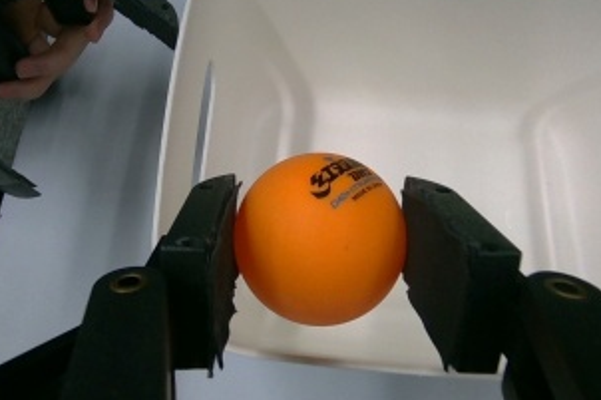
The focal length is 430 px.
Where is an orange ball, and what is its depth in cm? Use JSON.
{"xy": [323, 237], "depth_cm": 7.3}
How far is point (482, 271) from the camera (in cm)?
6.5
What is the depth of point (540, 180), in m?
0.30
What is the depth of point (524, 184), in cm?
30.4
